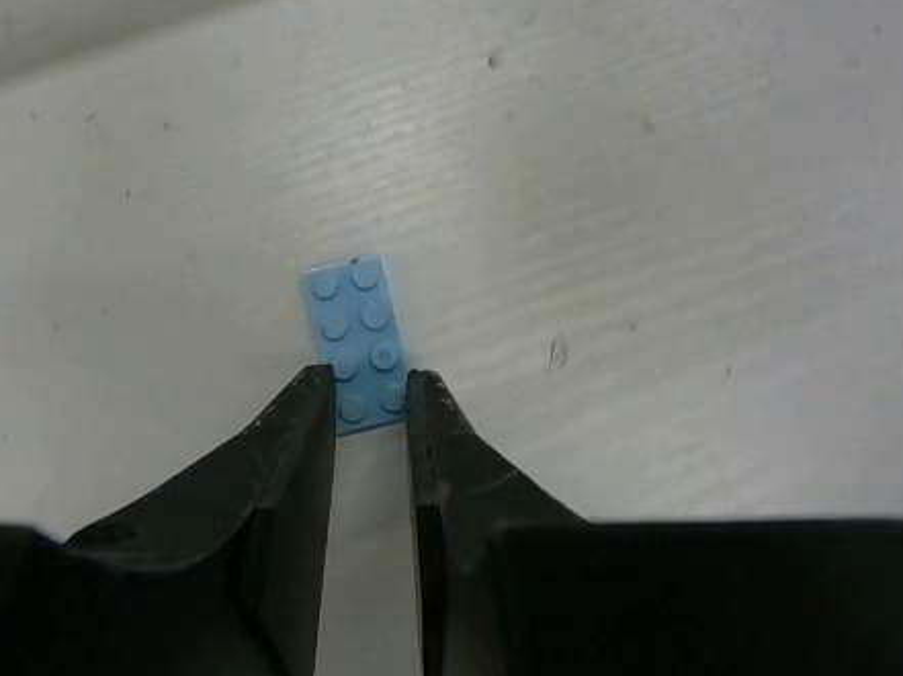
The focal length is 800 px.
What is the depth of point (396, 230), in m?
0.160
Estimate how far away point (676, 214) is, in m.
0.161
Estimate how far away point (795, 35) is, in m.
0.164
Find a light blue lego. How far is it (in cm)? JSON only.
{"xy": [349, 296], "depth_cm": 15.8}
